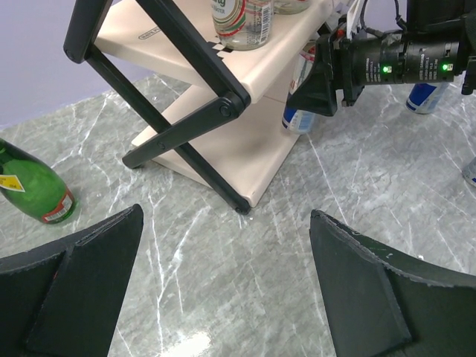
<question>Distance of the green bottle at (30,185) from the lens in m?</question>
<answer>Approximately 0.384 m.</answer>
<question>distance left right from fingers to the bottom tier at (247,149) in m?</question>
<answer>0.020 m right.</answer>
<question>What advance is still needed to bring the fingertips level with the bottom tier at (247,149) in m?</question>
<answer>Approximately 0.280 m.</answer>
<question>Is the green bottle at (30,185) leftwards compared to the claw?</question>
<answer>Yes.</answer>
